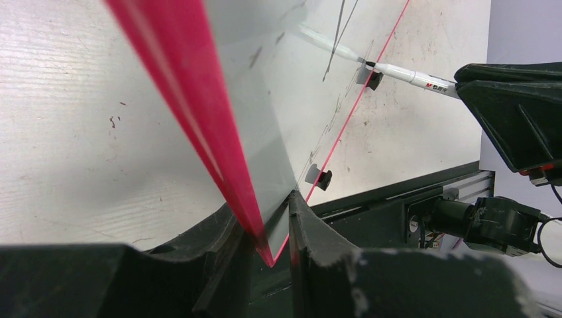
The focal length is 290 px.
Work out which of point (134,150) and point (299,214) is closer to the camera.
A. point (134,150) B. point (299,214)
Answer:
B. point (299,214)
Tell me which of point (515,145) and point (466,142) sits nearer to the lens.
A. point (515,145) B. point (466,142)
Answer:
A. point (515,145)
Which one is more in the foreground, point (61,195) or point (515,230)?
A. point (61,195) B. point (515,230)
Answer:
A. point (61,195)
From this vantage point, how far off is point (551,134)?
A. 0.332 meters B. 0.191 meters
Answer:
B. 0.191 meters
